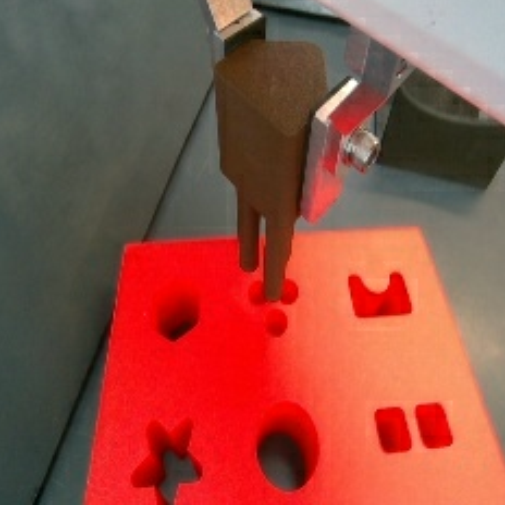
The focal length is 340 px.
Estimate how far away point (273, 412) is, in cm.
20.6
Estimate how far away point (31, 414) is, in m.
0.219
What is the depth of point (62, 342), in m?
0.241
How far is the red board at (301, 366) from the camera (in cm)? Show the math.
Real size ≈ 22.8 cm
Endpoints: (107, 366), (469, 366)
Size in the image = 469 − 107 = 362 px
Distance from the camera = focal length × real size / size in the image = 340 × 22.8 / 362 = 21.4 cm
